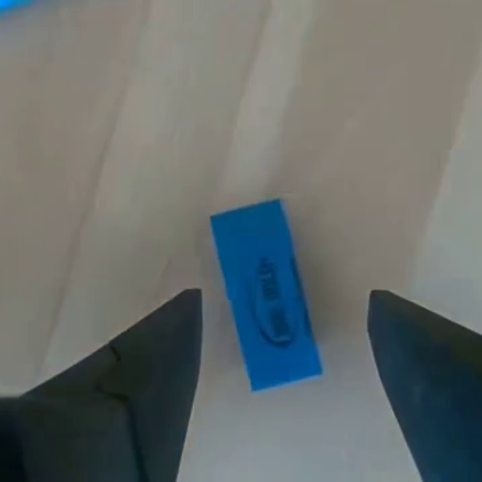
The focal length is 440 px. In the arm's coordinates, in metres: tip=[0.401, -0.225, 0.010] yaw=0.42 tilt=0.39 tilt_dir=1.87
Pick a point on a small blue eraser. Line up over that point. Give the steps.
Small blue eraser: pixel (267, 311)
Spot straight below the gripper: (270, 309)
Gap right in the picture ≈ -0.001 m
Gap up in the picture ≈ -0.001 m
Picture right, in the arm's axes = (cos(yaw), sin(yaw)) = (cos(0.42), sin(0.42)) = (0.913, 0.408)
Picture up, in the arm's axes = (-sin(yaw), cos(yaw)) = (-0.408, 0.913)
Move = gap right · picture right + gap up · picture up = -0.001 · (0.913, 0.408) + (-0.001) · (-0.408, 0.913) = (-0.001, -0.001) m
Target = tip + move = (0.401, -0.225) + (-0.001, -0.001) = (0.400, -0.226) m
Length of the move = √((-0.001)² + (-0.001)²) = 0.001 m
Lined up before the move (within 0.02 m)? 0.001 < 0.02, so yes
